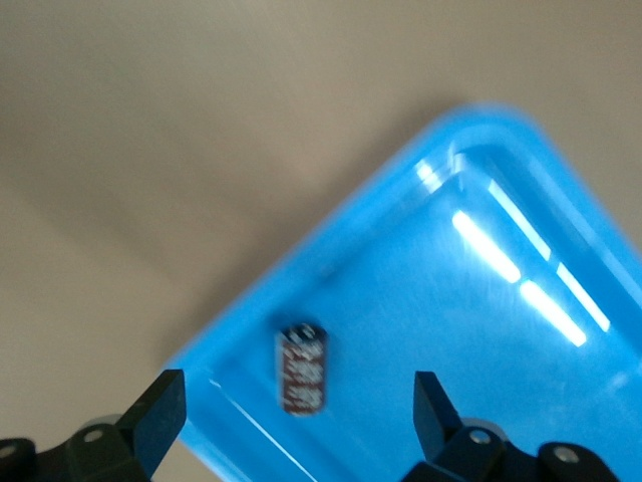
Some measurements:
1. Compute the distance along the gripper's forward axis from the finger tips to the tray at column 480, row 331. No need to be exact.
7 cm
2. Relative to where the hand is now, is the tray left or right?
right
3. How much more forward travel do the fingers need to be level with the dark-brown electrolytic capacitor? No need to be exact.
4 cm
